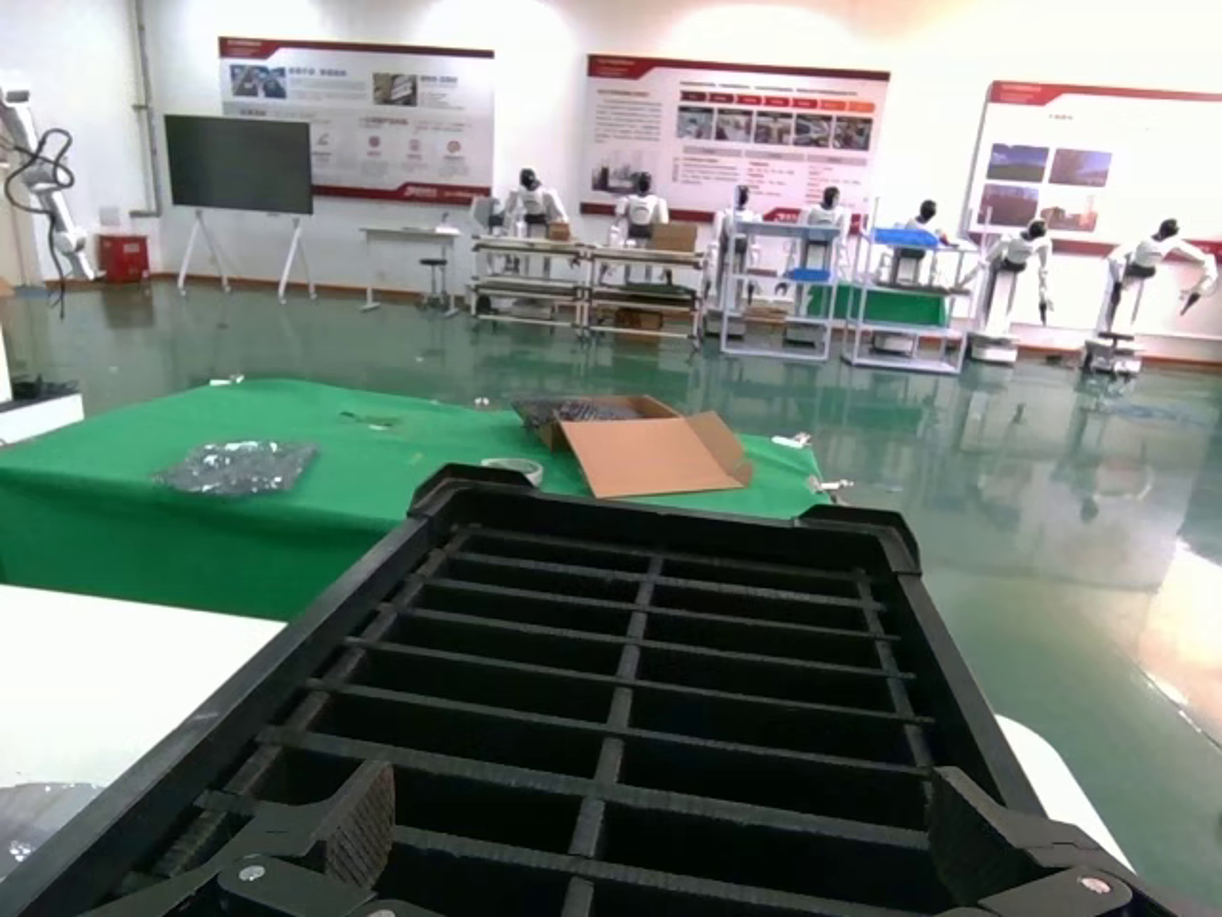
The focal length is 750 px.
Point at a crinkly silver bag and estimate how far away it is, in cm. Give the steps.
Pixel: (239, 465)
Opposite edges: (165, 469), (306, 469)
Size in the image = 306 - 165 = 141 px
True size ≈ 16.0 cm
Distance = focal length · true size / size in the image = 750 · 16.0 / 141 = 85.1 cm
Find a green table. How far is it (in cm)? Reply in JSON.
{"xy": [117, 476], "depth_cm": 86.7}
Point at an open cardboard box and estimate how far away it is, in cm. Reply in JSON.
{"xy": [642, 447], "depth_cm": 104.6}
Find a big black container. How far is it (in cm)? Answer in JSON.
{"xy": [629, 669], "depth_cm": 38.8}
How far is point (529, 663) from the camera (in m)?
0.407
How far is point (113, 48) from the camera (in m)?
6.140
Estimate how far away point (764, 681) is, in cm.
40.0
